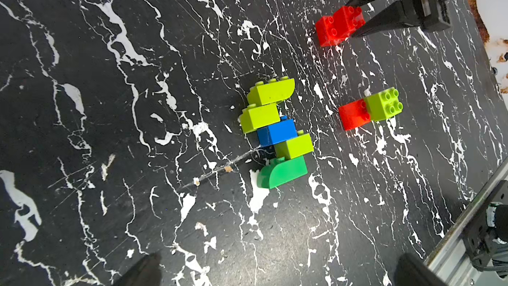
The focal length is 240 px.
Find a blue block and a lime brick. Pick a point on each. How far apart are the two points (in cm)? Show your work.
Blue block: pixel (279, 132), depth ≈ 24.8 cm
Lime brick: pixel (383, 103), depth ≈ 28.9 cm
Offset across the image ≈ 12.8 cm
Depth offset = 28.9 - 24.8 = 4.1 cm
Straight-line distance = sqrt(offset across the image^2 + depth offset^2) = sqrt(12.8^2 + 4.1^2) = 13.4 cm
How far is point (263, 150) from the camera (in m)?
0.271
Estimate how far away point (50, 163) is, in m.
0.189
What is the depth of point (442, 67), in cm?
46.7
